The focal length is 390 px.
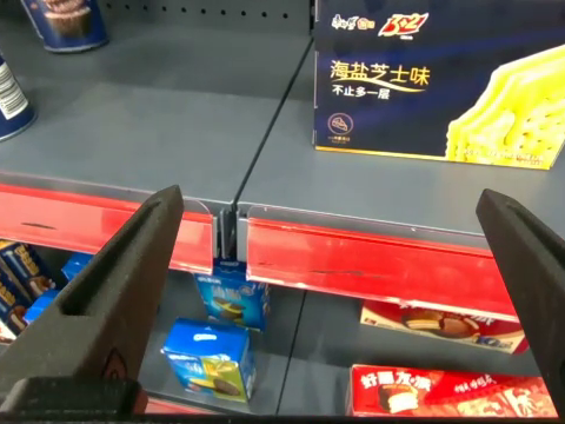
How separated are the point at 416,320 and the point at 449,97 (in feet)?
1.472

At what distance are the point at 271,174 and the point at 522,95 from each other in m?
0.164

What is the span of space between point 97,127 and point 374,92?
0.729 feet

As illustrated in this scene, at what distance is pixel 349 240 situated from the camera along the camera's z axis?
0.750 ft

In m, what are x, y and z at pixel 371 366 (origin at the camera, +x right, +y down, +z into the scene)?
(0.115, 0.199, 0.488)

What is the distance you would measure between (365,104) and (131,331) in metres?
0.209

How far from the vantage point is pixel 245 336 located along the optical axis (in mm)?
485

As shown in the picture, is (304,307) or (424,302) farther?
(304,307)

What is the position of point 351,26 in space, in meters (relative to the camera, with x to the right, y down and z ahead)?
(0.040, -0.107, 0.218)

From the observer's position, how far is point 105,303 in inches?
3.07

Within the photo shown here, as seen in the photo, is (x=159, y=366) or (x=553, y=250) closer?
(x=553, y=250)

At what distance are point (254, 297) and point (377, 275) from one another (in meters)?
0.368

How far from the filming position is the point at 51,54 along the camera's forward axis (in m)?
0.423

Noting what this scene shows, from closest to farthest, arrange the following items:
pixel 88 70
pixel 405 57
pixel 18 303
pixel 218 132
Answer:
pixel 405 57, pixel 218 132, pixel 88 70, pixel 18 303

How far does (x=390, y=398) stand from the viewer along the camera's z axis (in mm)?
453

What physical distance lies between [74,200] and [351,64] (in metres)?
0.204

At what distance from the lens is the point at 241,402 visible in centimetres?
50.3

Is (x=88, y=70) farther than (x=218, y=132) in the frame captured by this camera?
Yes

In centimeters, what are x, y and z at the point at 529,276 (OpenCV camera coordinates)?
(6.1, 1.6, 9.1)

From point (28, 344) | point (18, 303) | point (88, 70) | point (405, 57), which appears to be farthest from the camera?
point (18, 303)

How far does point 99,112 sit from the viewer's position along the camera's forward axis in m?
0.335

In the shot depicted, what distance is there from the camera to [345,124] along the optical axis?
26.2cm

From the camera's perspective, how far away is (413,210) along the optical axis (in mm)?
232
